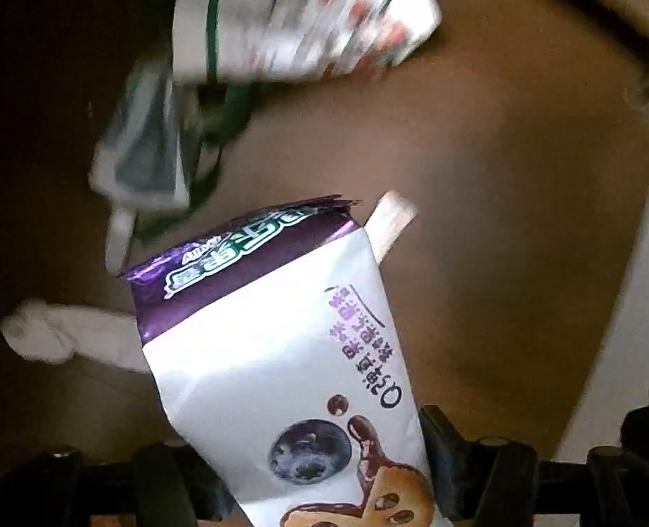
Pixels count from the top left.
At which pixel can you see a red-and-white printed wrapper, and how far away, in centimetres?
313,20, 33.0cm
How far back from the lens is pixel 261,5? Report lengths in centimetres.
Roughly 31.9cm
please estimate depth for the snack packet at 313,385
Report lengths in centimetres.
Roughly 10.2cm
